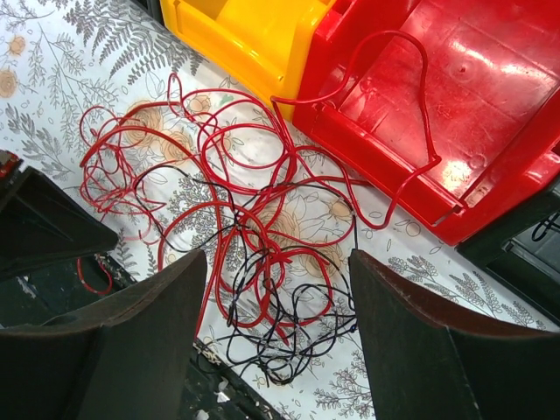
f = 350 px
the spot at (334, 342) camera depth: 24 centimetres
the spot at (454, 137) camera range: 21 centimetres
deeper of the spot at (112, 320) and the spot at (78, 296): the spot at (78, 296)
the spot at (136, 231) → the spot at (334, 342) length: 19 centimetres
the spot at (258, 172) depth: 26 centimetres
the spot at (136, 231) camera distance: 29 centimetres
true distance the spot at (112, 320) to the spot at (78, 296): 30 centimetres
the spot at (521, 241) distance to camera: 20 centimetres
